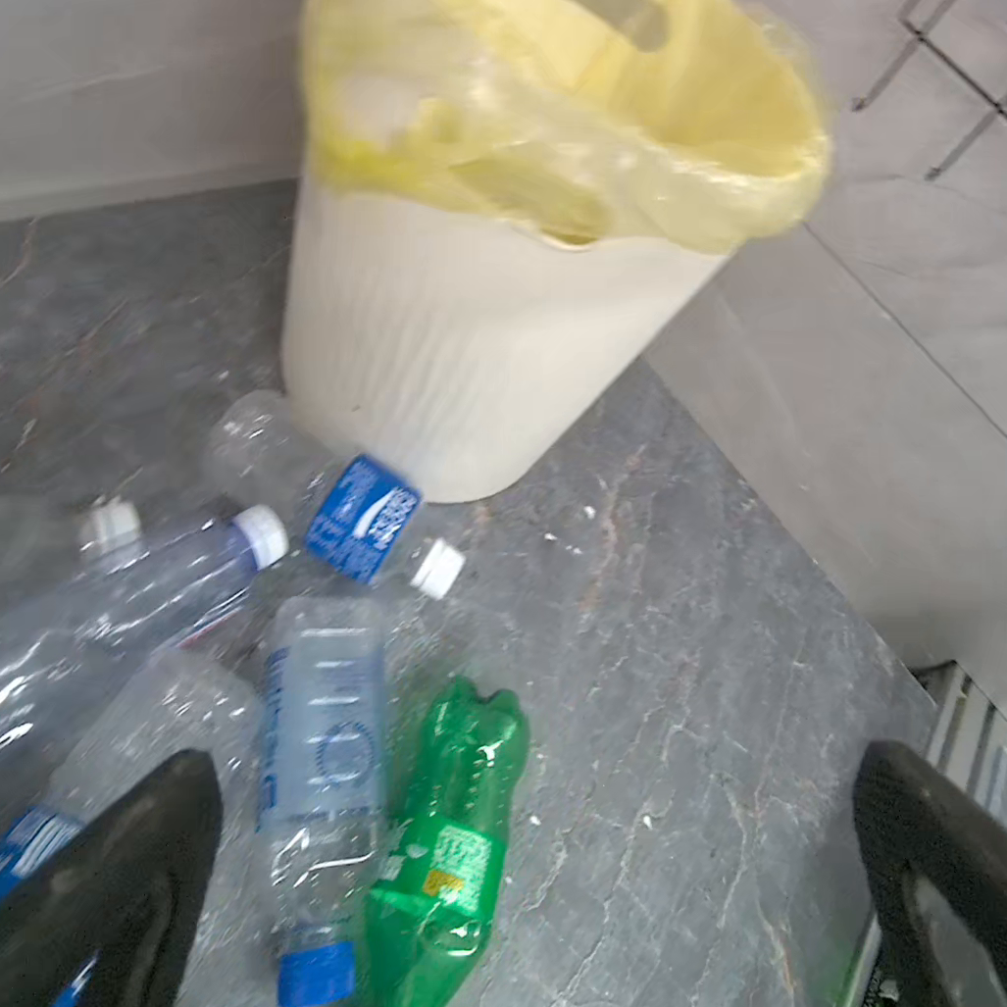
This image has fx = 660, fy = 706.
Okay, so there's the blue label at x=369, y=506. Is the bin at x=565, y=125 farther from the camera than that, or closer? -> Closer
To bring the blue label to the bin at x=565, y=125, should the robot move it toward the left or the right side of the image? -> Right
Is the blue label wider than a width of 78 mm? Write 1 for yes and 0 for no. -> 0
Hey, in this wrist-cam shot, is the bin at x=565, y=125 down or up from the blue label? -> Up
